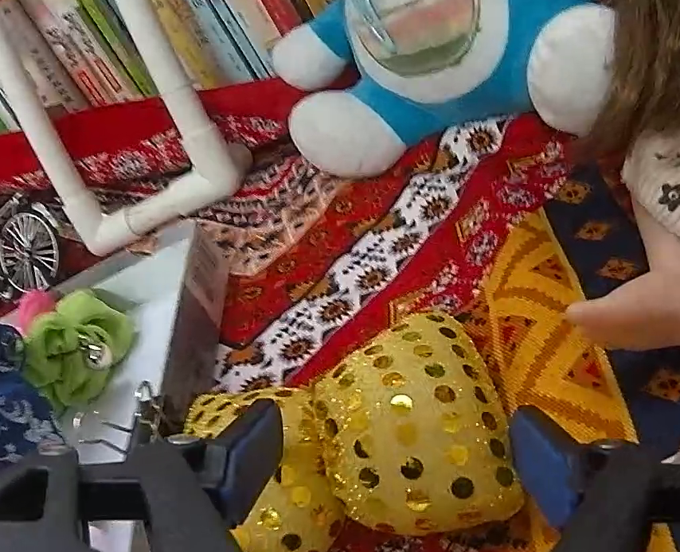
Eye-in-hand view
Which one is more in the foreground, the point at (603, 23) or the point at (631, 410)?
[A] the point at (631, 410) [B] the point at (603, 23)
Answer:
[A] the point at (631, 410)
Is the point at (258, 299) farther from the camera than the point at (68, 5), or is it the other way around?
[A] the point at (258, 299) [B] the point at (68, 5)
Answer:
[B] the point at (68, 5)
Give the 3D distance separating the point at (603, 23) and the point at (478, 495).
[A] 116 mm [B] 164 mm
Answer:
[B] 164 mm
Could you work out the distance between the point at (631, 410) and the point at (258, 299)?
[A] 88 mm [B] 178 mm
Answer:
[B] 178 mm
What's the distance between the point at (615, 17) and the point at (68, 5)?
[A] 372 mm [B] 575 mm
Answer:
[A] 372 mm
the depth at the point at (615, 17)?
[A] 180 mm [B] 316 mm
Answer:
[A] 180 mm
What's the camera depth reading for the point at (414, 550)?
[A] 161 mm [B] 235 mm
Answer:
[A] 161 mm
